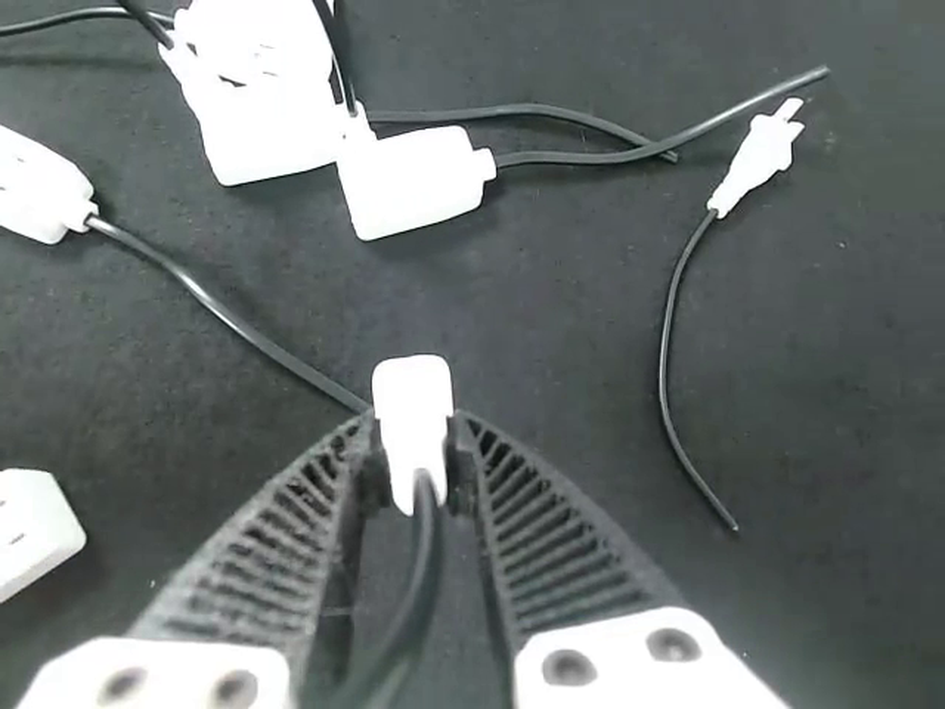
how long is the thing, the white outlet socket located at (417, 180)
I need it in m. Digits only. 0.06
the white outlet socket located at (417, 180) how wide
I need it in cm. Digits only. 3
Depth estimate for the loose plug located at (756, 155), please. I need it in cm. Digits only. 25
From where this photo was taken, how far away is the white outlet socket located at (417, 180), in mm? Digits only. 240
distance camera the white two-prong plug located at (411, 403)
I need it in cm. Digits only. 13
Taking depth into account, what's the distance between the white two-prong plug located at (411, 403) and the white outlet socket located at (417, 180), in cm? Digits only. 13
